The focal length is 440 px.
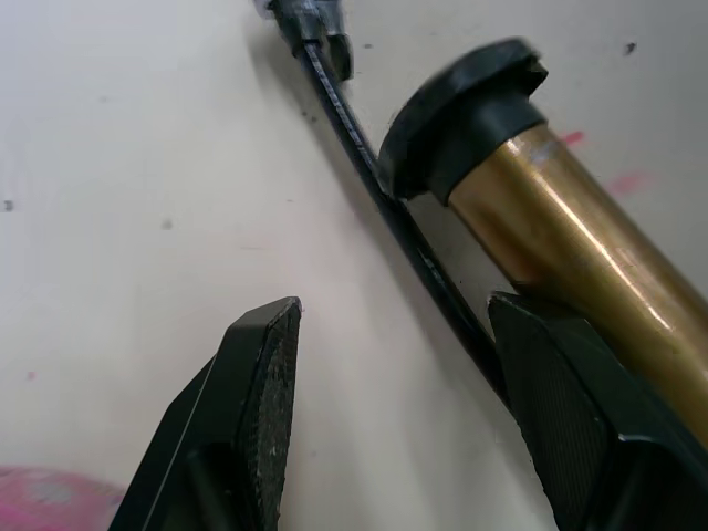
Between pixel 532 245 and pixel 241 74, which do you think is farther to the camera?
pixel 241 74

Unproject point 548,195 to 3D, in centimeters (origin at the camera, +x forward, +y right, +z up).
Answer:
(9.3, 4.2, 1.5)

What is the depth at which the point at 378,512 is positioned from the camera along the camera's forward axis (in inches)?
4.49

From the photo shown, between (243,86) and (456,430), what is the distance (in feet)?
0.412

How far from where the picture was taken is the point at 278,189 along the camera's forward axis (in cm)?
13.8

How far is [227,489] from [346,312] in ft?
0.225

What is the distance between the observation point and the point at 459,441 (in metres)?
0.109

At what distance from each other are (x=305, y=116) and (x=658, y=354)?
0.112 m

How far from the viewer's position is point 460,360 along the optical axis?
0.368 feet

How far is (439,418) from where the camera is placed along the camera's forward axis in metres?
0.112

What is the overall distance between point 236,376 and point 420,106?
69 millimetres

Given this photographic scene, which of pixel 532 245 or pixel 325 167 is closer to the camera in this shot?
pixel 532 245

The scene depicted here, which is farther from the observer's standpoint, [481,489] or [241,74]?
[241,74]

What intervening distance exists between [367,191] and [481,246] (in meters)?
0.039

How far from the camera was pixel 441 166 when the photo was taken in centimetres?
10.2

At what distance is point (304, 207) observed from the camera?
13.4 centimetres

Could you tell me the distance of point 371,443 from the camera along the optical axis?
117 mm

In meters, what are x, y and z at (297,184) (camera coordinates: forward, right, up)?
(0.136, -0.017, 0.025)

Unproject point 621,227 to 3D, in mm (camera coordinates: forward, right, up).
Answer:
(91, 57, 8)

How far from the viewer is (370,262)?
4.87 inches

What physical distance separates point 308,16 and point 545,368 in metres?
0.117
